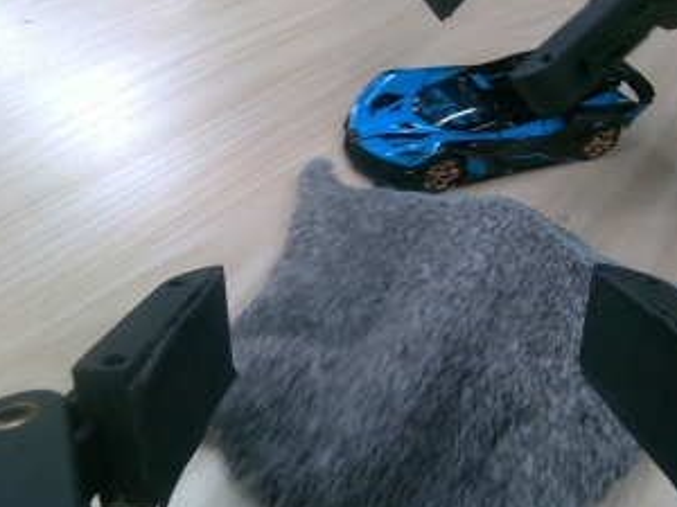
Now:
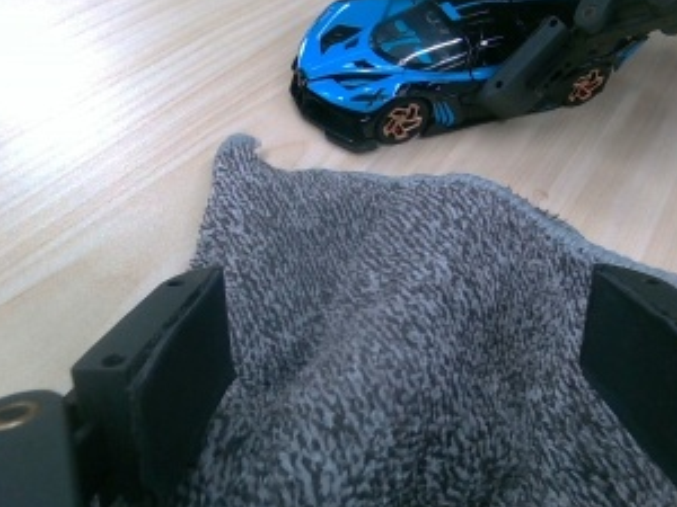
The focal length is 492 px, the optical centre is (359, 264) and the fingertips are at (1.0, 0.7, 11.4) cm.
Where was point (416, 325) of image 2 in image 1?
[458, 297]
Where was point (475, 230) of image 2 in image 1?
[505, 236]
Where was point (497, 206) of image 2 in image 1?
[523, 220]
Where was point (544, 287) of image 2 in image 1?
[558, 283]
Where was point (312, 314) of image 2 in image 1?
[375, 296]
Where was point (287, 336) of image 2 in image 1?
[356, 311]
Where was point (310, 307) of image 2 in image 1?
[373, 291]
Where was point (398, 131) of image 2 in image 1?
[437, 183]
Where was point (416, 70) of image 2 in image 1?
[453, 131]
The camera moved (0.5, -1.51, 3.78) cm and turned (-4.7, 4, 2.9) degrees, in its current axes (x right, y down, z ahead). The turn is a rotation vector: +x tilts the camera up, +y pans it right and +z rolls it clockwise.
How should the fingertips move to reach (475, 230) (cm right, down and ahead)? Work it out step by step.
Match in image 1: (505, 236)
Lens distortion: small
With the camera's turn undone = (505, 236) rotated by (4.7, -4, -2.9) degrees = (467, 190)
Parallax in y = 190 − 230 = -40 px
Pixels from centre = 190 − 264 = -74 px
Depth = (focal length × move down − pixels from centre × move ahead) / parallax = (492 × (-1.51) − (-74) × 3.78) / (-40) = (-742.92 − (-279.72)) / (-40) = -463.2 / (-40) = 11.6 cm
Right of the camera = (x − centre x) × depth / focal length = (475 − 359) × 11.6 / 492 = 2.7 cm
Down from the camera = (y − centre y) × depth / focal length = (230 − 264) × 11.6 / 492 = -0.8 cm
From the fingertips = (right, down, depth) − fingertips = (2.7, -0.8, 11.6) − (1.0, 0.7, 11.4) = (1.7, -1.5, 0.2) cm
Would closing now pinch that exact spot? maybe
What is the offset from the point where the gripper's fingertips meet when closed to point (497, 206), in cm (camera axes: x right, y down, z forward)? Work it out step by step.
Match in image 1: (523, 220)
Lens distortion: small
With the camera's turn undone = (523, 220) rotated by (4.7, -4, -2.9) degrees = (484, 173)
Parallax in y = 173 − 206 = -33 px
Pixels from centre = 173 − 264 = -91 px
Depth = (focal length × move down − pixels from centre × move ahead) / parallax = (492 × (-1.51) − (-91) × 3.78) / (-33) = (-742.92 − (-343.98)) / (-33) = -398.94 / (-33) = 12.1 cm
Right of the camera = (x − centre x) × depth / focal length = (497 − 359) × 12.1 / 492 = 3.4 cm
Down from the camera = (y − centre y) × depth / focal length = (206 − 264) × 12.1 / 492 = -1.4 cm
From the fingertips = (right, down, depth) − fingertips = (3.4, -1.4, 12.1) − (1.0, 0.7, 11.4) = (2.4, -2.1, 0.7) cm
Would closing now pinch that exact spot? no
